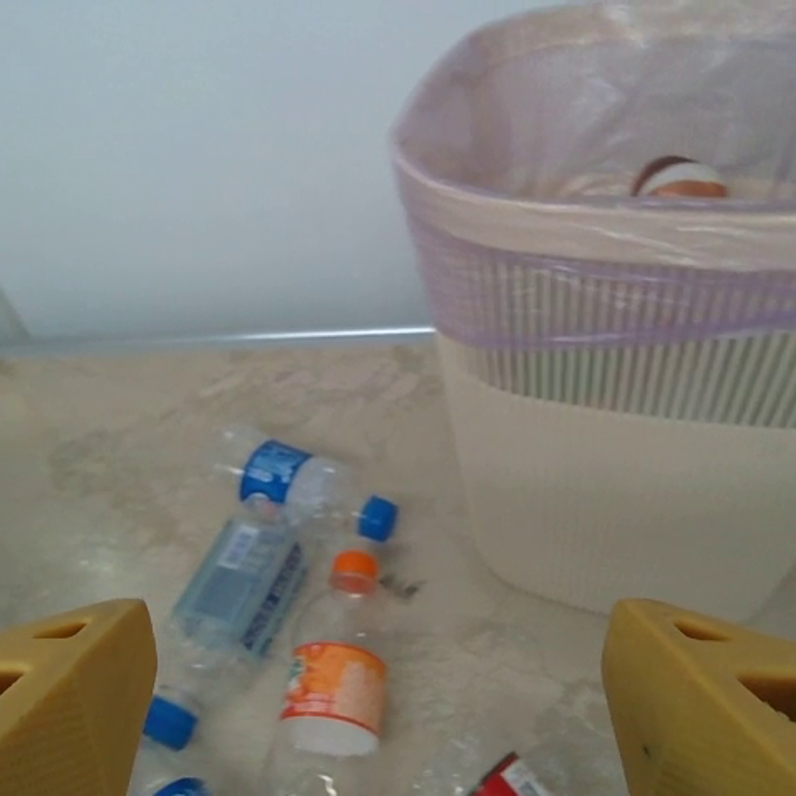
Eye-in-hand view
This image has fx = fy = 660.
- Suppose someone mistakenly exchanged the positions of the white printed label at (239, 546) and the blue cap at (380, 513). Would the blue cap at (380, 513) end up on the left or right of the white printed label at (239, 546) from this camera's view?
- Left.
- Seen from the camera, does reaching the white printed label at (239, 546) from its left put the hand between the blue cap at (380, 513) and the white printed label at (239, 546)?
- No.
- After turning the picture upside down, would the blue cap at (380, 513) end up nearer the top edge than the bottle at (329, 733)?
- No.
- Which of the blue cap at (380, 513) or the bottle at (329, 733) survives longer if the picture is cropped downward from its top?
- The bottle.
